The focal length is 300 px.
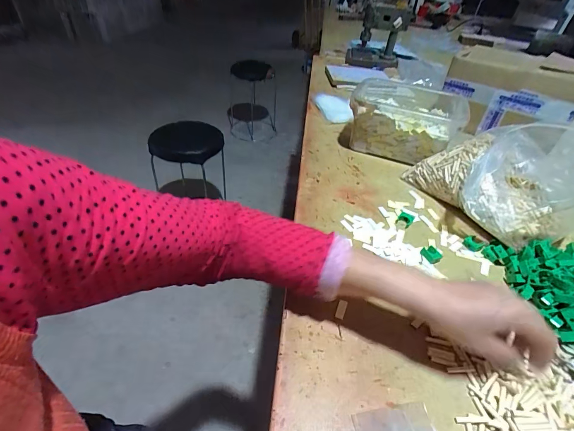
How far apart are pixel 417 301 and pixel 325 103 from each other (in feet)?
2.171

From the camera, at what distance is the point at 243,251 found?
1.093 feet

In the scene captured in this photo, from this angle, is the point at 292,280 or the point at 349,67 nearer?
the point at 292,280

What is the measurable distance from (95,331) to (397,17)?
60.52 inches

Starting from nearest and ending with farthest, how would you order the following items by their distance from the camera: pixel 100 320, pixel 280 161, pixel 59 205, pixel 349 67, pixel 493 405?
pixel 59 205 < pixel 493 405 < pixel 100 320 < pixel 349 67 < pixel 280 161

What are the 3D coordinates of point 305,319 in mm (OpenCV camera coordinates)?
(23, 130, 376)

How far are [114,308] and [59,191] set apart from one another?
1065 millimetres

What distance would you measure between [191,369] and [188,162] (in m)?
0.720

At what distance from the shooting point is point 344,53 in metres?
1.312

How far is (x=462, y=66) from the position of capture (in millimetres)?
760

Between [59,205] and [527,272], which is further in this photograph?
[527,272]

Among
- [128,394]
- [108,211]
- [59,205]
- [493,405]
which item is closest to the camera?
[59,205]

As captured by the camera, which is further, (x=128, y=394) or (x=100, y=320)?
(x=100, y=320)

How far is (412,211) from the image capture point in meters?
0.550

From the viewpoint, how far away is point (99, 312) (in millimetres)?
1050

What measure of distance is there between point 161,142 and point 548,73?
1.147 meters

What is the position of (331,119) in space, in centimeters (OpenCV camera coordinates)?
(12.1, -26.1, 81.9)

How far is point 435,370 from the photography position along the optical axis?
1.125 ft

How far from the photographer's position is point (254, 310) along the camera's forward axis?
113.2 cm

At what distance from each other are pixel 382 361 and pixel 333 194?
12.19 inches

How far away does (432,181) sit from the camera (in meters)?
0.576

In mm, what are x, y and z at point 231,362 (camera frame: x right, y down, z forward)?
(-188, 494, 1012)

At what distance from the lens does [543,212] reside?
0.556 metres
